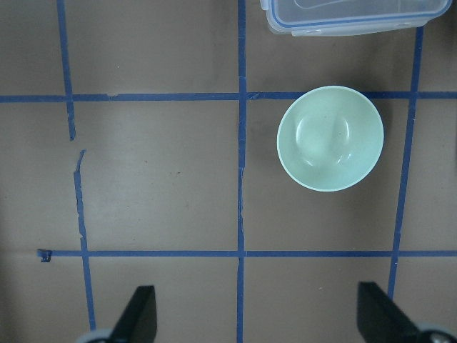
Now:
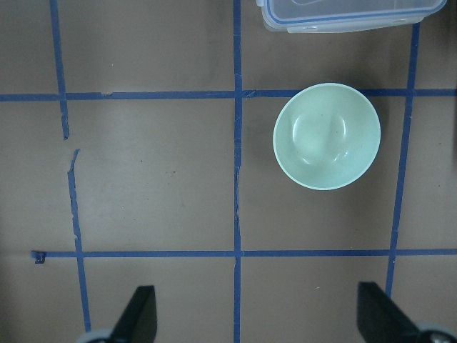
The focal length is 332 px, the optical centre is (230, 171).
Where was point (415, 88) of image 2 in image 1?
[419, 90]
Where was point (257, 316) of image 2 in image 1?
[260, 315]
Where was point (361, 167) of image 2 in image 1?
[364, 169]
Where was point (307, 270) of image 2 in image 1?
[310, 271]
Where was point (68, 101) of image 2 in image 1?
[74, 103]
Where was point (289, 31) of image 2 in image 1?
[293, 34]
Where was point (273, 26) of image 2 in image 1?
[277, 29]
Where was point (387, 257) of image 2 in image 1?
[389, 258]
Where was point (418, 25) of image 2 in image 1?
[422, 28]
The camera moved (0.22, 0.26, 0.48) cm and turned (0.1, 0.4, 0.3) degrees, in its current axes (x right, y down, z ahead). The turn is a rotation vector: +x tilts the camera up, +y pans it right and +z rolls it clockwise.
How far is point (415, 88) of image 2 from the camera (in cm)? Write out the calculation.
Match in image 1: (419, 90)
Lens distortion: small
With the camera's turn undone = (419, 90) rotated by (-0.1, -0.4, -0.3) degrees = (415, 90)
Parallax in y = 90 - 88 = 2 px, too small to triangulate
Depth by eye ~ 46.1 cm
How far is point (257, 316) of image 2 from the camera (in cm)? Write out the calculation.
Match in image 1: (260, 315)
Lens distortion: small
With the camera's turn undone = (260, 315) rotated by (-0.1, -0.4, -0.3) degrees = (258, 315)
Parallax in x = 258 - 257 = 1 px, too small to triangulate
Depth by eye ~ 54.0 cm
